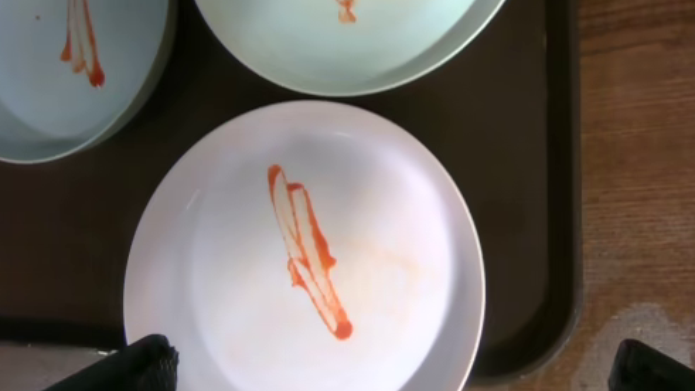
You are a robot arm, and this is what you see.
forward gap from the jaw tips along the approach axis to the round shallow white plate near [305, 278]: 134 millimetres
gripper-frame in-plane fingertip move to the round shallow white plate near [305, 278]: left by 47 millimetres; down by 74 millimetres
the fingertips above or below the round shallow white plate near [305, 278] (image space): below
